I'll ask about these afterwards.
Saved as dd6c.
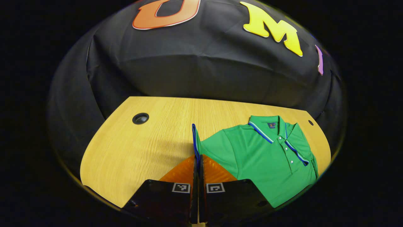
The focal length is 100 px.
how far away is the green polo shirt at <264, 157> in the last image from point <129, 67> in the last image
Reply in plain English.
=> Looks like 20.4 in.
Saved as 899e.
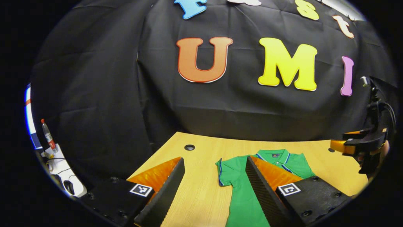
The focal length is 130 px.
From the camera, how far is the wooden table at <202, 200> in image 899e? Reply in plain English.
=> About 10.9 in.
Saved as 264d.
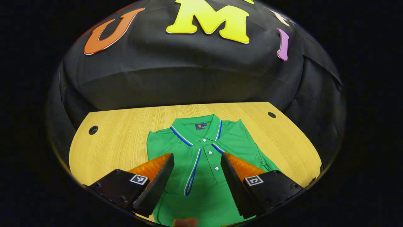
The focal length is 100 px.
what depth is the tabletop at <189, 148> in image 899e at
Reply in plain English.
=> Its depth is about 22.5 in.
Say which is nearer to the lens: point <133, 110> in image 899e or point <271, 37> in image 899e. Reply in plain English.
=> It's point <271, 37> in image 899e.
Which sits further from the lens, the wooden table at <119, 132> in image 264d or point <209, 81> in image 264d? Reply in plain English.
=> Point <209, 81> in image 264d is deeper.
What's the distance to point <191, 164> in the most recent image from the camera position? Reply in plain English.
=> The depth is 7.9 in.
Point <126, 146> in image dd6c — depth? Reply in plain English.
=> About 6.6 in.
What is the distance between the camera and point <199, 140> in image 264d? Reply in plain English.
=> Around 10.2 in.
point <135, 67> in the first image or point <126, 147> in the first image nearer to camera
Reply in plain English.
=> Point <126, 147> in the first image sits closer.
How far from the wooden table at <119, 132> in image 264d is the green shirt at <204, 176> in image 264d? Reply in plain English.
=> Estimated: 11.2 in.
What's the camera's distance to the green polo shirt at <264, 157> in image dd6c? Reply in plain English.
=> It's roughly 6.6 in from the lens.
